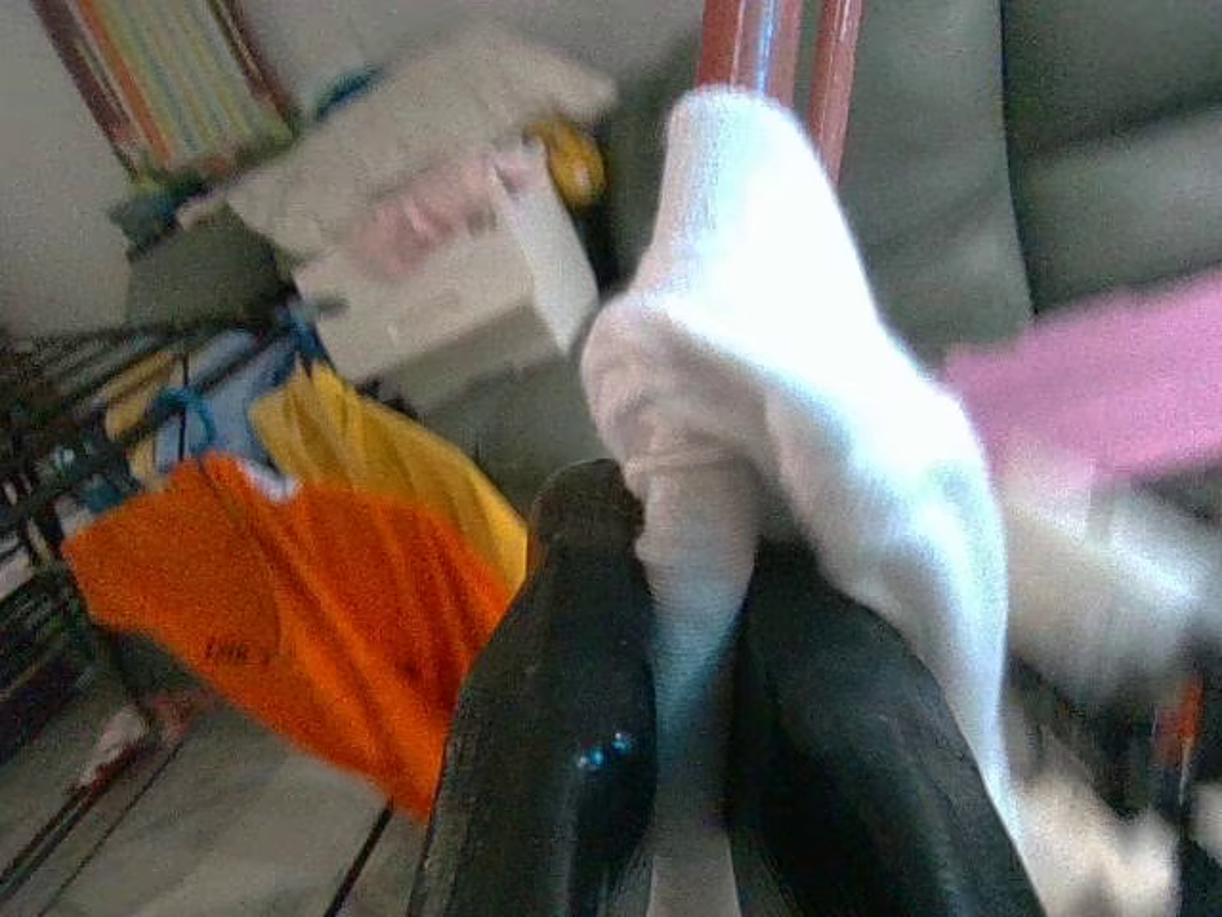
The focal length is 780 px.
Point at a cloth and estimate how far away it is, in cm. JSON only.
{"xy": [745, 373], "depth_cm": 6.3}
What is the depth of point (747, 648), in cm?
6.4
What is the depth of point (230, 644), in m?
0.759
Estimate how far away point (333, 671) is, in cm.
74.9
